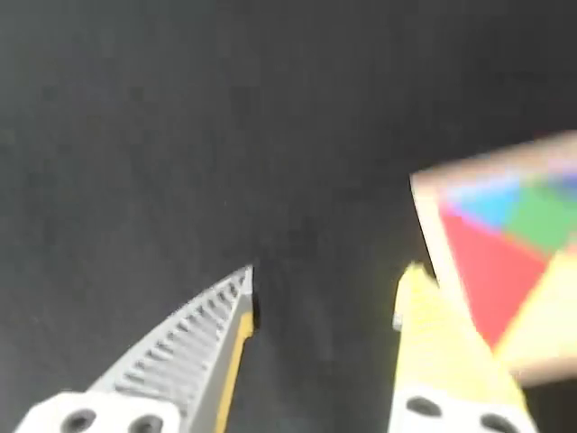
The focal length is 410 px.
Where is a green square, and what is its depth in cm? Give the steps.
Pixel: (544, 216)
Endpoints: (517, 205), (571, 232)
Span in pixels = sqrt((571 - 517)^2 + (232 - 205)^2) = 60 px
Real span: about 3.1 cm
Depth = focal length * real span / span in pixels = 410 * 3.1 / 60 = 21.2 cm
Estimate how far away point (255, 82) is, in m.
0.238
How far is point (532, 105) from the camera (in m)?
0.219
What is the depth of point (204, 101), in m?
0.242
